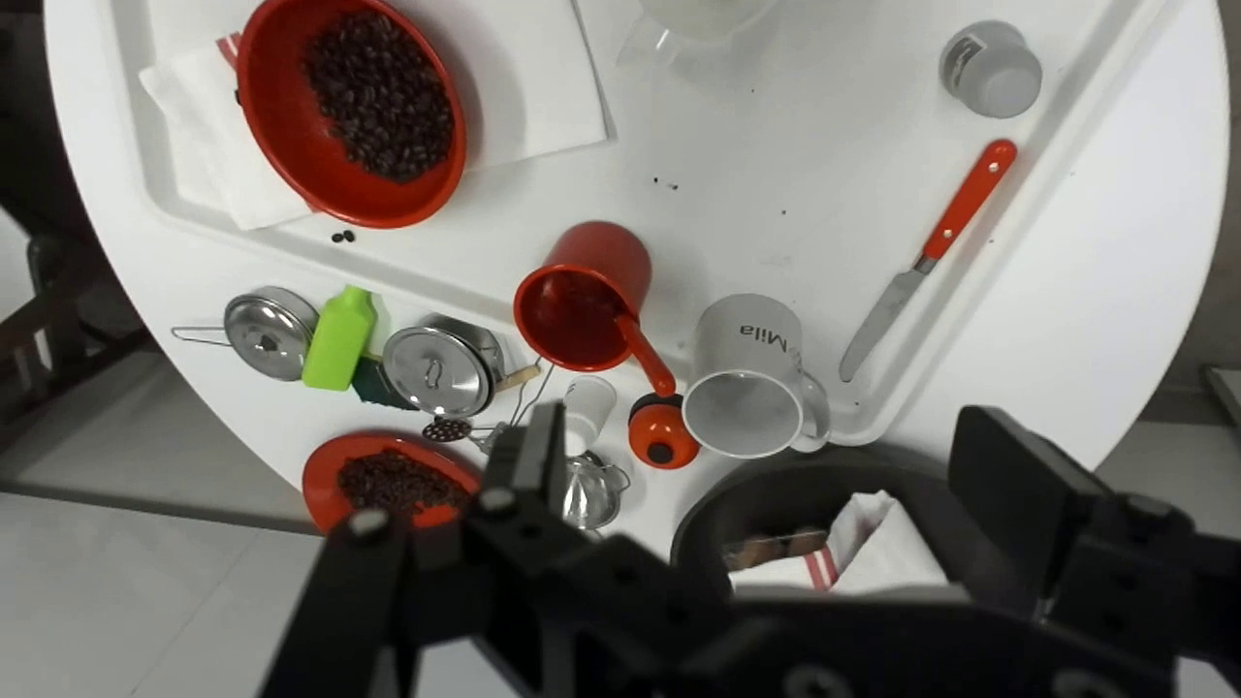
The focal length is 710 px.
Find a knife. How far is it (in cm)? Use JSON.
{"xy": [997, 158], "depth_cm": 43.7}
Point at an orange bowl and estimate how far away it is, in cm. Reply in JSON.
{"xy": [372, 202], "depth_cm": 51.8}
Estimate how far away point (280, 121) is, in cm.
50.0
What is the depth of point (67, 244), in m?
1.171
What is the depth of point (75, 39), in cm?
54.6
